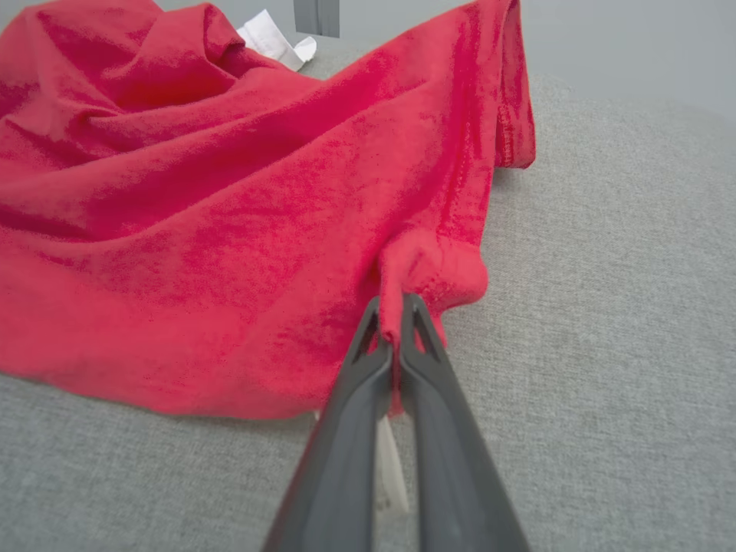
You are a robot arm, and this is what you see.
Q: What's the camera depth reading for the spot at pixel [644, 386]?
(A) 87.0 centimetres (B) 47.7 centimetres (C) 14.3 centimetres (D) 26.1 centimetres
A: (C) 14.3 centimetres
Q: What is the depth value of the spot at pixel [730, 364]?
(A) 15.2 centimetres (B) 9.7 centimetres
A: (A) 15.2 centimetres
Q: Which is closest to the camera between the spot at pixel [75, 429] and the spot at pixel [57, 74]?
(A) the spot at pixel [57, 74] (B) the spot at pixel [75, 429]
A: (B) the spot at pixel [75, 429]
Q: For this image, determine the depth of the spot at pixel [5, 451].
(A) 12.3 centimetres (B) 54.8 centimetres (C) 33.3 centimetres (D) 20.2 centimetres
A: (A) 12.3 centimetres
Q: What's the z-distance of the spot at pixel [259, 461] from the camera?
(A) 6.0 centimetres (B) 12.4 centimetres
A: (B) 12.4 centimetres
Q: The spot at pixel [5, 451] to the spot at pixel [644, 386], how far?
(A) 48.9 centimetres (B) 23.0 centimetres (C) 10.8 centimetres (D) 5.1 centimetres
A: (B) 23.0 centimetres
Q: From the spot at pixel [75, 429], how far is the spot at pixel [730, 364]?
(A) 2.7 centimetres (B) 25.5 centimetres (C) 5.8 centimetres (D) 12.1 centimetres
A: (B) 25.5 centimetres
